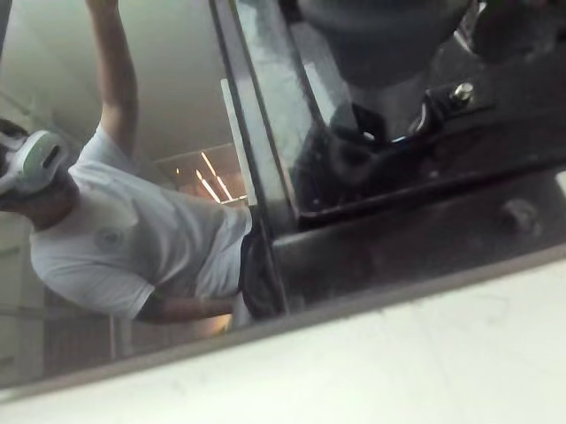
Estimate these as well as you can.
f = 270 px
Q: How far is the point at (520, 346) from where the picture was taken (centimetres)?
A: Maybe 11.1cm.
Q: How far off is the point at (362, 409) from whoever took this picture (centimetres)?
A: The point at (362, 409) sits about 10.6cm away.
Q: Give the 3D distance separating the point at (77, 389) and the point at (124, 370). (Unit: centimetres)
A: 4.8cm
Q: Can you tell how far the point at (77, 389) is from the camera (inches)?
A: 3.5in or so.
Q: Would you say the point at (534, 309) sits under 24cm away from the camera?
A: yes
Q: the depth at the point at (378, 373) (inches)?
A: I'd say 4.4in.
